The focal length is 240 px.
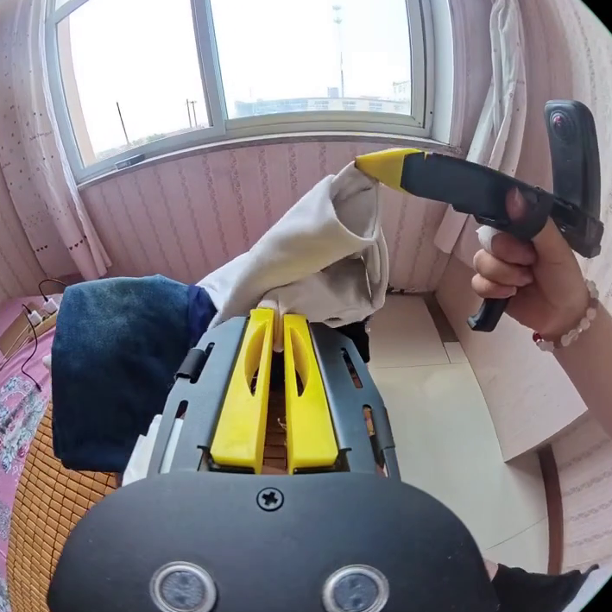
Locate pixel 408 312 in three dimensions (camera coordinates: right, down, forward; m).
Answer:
(0.589, 0.038, 1.330)

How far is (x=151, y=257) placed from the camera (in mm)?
1188

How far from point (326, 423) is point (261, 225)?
1156mm

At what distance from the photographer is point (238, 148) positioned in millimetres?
870

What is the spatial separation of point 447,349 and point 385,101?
1.27m

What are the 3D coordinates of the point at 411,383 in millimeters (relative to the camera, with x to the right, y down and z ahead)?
(480, 345, 1013)

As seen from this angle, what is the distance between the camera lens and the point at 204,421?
0.06 meters

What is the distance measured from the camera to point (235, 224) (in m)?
1.11

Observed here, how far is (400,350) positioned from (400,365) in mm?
86

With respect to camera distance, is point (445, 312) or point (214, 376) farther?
point (445, 312)

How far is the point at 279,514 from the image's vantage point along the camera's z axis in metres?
0.04

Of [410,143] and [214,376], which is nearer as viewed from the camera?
[214,376]

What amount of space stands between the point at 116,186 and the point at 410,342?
5.525 ft

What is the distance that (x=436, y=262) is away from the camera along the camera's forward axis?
1.30m

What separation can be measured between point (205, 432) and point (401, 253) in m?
1.37

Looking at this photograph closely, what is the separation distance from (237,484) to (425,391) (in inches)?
44.61

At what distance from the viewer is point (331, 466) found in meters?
0.06

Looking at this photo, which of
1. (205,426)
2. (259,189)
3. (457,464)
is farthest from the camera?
(259,189)

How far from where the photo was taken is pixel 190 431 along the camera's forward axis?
2.40 inches

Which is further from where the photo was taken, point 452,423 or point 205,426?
point 452,423

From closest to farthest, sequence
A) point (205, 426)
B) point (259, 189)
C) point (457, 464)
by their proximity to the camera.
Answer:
1. point (205, 426)
2. point (457, 464)
3. point (259, 189)

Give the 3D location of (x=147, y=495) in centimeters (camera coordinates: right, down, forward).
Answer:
(-3.6, 4.5, 3.8)

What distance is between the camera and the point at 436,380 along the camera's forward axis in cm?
101.2
